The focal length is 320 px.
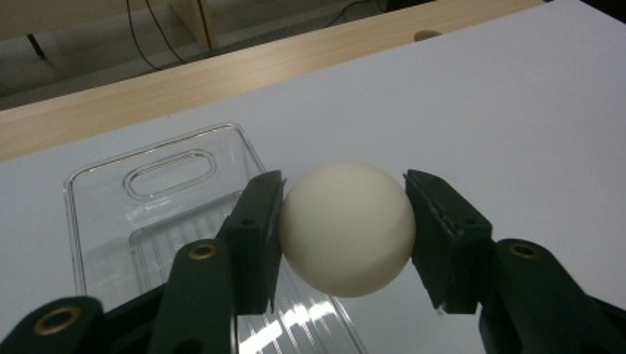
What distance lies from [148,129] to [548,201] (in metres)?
0.355

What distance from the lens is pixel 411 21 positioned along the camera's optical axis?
18.10 inches

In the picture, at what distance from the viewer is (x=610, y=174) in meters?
0.289

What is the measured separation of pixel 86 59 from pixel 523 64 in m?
1.696

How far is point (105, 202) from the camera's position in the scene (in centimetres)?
19.9

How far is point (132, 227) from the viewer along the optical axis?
229 millimetres

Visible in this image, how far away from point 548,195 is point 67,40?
1.950 metres

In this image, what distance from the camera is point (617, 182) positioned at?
0.284 meters

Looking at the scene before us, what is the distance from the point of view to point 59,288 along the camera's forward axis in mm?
209

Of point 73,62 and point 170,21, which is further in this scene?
point 170,21

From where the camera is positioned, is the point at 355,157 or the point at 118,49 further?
the point at 118,49

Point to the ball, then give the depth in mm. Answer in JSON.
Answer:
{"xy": [347, 227], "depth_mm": 79}

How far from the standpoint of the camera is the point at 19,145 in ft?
0.972

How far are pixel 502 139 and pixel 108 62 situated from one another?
64.75 inches

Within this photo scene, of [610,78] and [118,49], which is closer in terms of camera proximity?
[610,78]

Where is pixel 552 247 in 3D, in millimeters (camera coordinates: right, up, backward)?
(184, -54, -244)

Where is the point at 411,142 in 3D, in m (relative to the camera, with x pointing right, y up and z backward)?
(0.091, 0.033, -0.299)

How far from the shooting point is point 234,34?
1.595 meters
